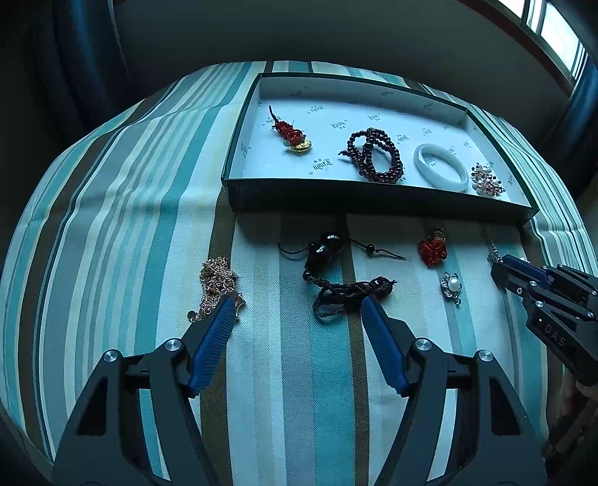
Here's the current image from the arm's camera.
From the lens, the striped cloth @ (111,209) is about 0.166 m away.
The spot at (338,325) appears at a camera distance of 0.131 m.
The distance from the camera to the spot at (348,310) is 0.136 m.
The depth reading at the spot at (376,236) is 0.163 m.
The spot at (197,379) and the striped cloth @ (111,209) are 0.194 m apart.
